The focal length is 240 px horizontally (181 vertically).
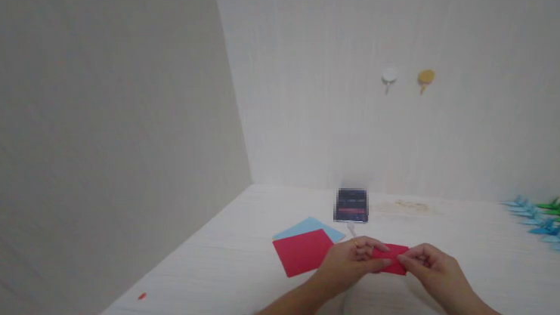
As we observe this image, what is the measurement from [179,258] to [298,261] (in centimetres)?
20.6

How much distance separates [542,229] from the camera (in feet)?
1.237

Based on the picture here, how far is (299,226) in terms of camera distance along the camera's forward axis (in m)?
0.481

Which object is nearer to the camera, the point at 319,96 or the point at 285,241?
the point at 285,241

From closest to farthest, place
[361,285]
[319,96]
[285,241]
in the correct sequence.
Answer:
[361,285] → [285,241] → [319,96]

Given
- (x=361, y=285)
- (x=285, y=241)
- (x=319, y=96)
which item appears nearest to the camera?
(x=361, y=285)

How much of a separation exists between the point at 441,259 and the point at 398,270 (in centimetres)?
6.5

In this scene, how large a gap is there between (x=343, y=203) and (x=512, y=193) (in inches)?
17.55

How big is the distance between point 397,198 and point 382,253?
30.4cm

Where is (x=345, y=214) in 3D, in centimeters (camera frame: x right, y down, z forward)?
(14.5, 17.0, 49.5)

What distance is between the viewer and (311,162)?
630 mm

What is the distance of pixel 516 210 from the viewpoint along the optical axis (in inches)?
17.56

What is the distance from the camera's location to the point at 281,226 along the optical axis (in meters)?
0.491

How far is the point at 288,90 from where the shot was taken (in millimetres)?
558

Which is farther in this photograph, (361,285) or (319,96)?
(319,96)

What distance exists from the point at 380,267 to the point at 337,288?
0.072 meters

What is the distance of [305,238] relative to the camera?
0.443 metres

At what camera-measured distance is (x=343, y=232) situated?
44.3 cm

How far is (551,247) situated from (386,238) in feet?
1.049

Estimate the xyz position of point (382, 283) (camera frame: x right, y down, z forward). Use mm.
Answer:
(151, 251, 307)

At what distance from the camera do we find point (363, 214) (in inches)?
19.39

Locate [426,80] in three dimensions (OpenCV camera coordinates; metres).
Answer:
(0.285, -0.203, 0.429)
